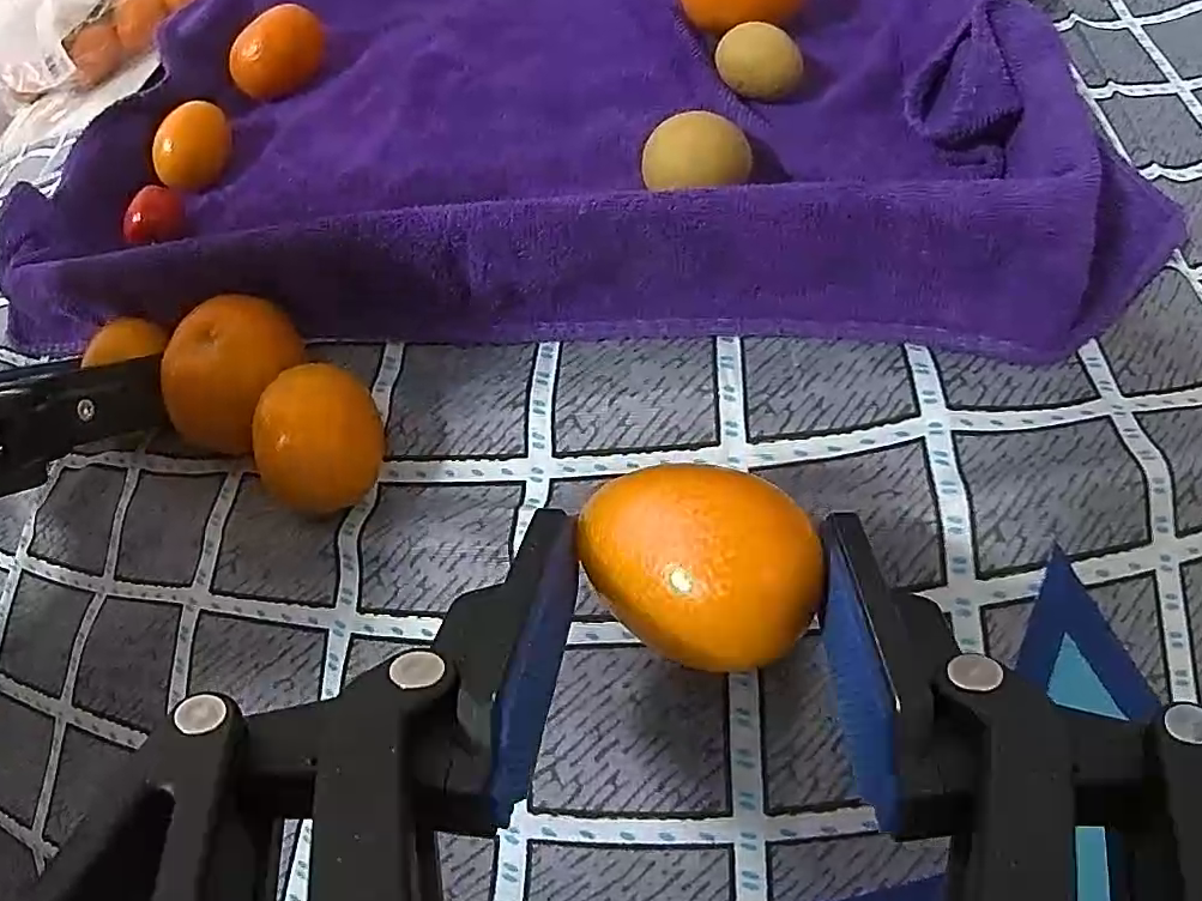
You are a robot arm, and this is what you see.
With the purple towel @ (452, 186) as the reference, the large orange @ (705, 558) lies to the right in the picture.
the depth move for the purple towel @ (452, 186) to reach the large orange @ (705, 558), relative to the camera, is closer
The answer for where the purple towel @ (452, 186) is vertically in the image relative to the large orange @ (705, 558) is up.
